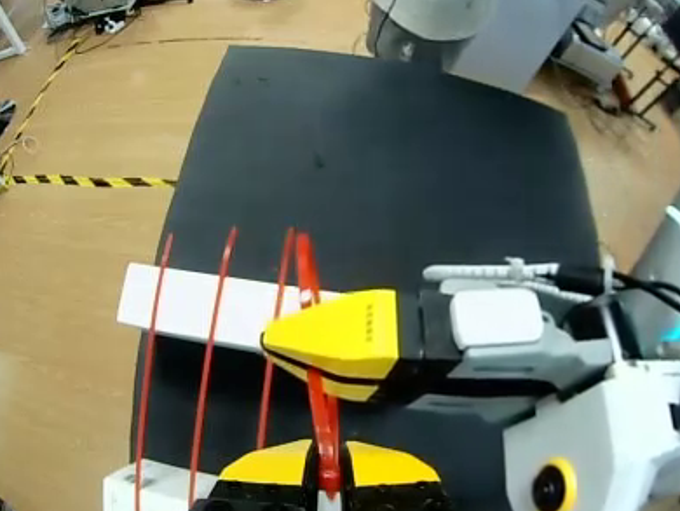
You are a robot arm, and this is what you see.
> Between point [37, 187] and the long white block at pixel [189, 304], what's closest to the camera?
the long white block at pixel [189, 304]
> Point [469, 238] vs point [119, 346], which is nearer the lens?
point [469, 238]
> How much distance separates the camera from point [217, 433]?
38.8 centimetres
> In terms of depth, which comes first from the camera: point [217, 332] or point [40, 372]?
point [217, 332]
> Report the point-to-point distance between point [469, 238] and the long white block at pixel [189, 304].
38.0 centimetres
